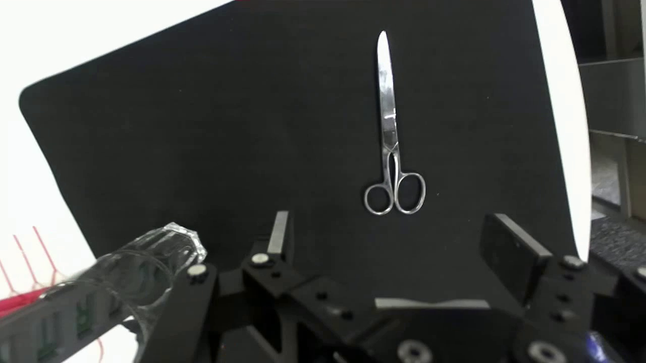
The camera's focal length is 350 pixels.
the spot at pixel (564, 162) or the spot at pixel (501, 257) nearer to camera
spot at pixel (501, 257)
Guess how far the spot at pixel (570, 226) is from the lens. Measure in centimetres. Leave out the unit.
30.3
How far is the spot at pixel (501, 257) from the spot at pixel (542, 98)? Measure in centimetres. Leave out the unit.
20.0
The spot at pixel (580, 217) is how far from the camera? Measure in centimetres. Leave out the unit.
30.0
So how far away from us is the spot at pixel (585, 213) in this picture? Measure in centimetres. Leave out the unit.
29.9
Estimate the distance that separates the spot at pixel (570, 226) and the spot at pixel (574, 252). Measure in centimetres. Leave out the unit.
2.6
